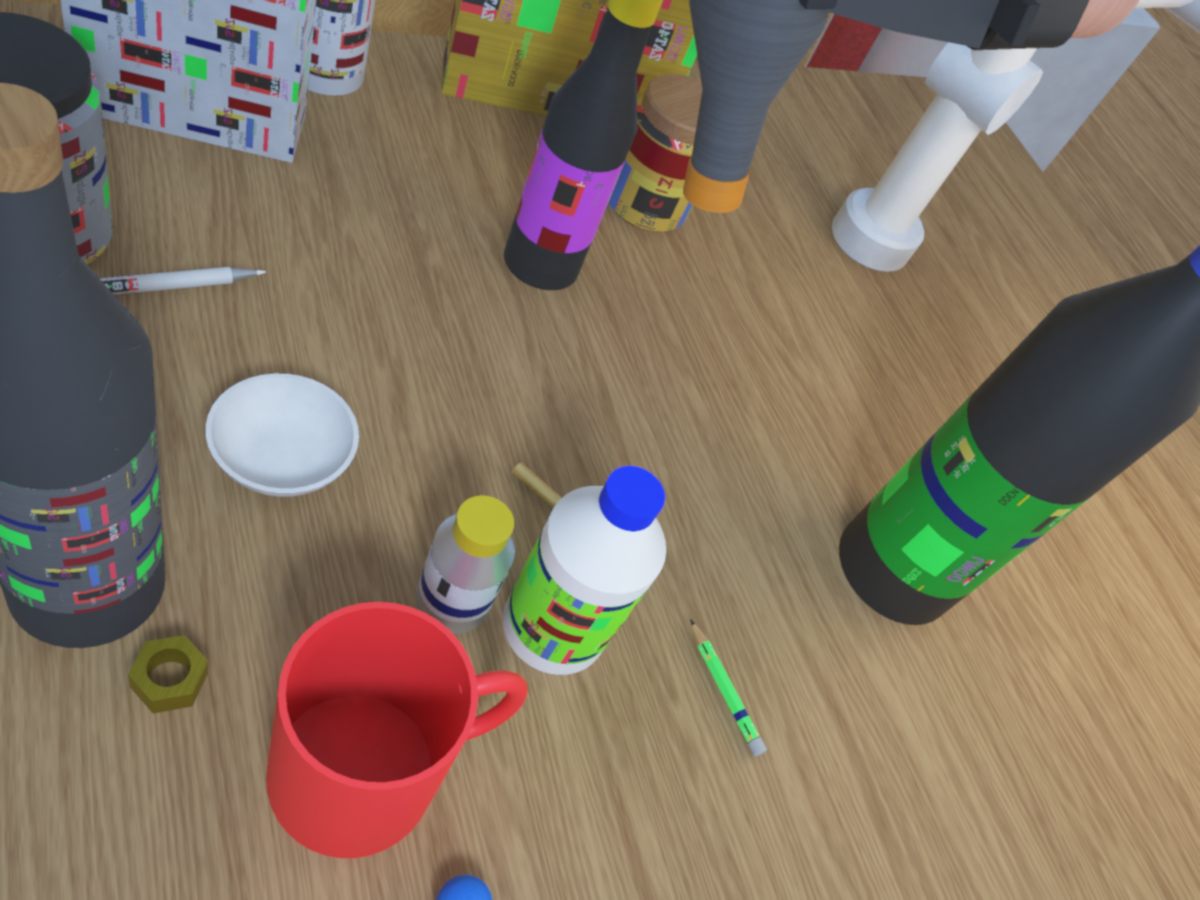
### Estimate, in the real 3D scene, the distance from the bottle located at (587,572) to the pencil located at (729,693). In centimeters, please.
15.5

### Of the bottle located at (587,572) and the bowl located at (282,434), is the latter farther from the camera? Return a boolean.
true

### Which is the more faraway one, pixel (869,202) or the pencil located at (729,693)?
pixel (869,202)

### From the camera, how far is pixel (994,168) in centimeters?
107.5

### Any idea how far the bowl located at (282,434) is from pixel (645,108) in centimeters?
37.1

